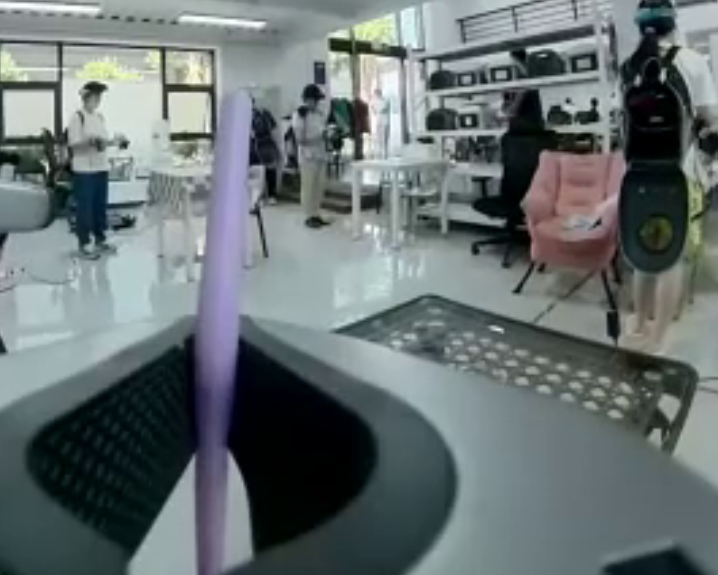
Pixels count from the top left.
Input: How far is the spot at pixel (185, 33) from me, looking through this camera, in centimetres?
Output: 440.2 centimetres
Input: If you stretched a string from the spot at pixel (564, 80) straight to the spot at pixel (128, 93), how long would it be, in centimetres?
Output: 514.1 centimetres
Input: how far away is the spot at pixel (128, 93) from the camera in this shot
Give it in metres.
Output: 4.449 metres
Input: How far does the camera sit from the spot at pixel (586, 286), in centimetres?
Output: 293.0 centimetres
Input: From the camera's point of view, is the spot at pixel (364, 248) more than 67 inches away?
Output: Yes
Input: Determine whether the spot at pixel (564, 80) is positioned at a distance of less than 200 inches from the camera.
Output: Yes
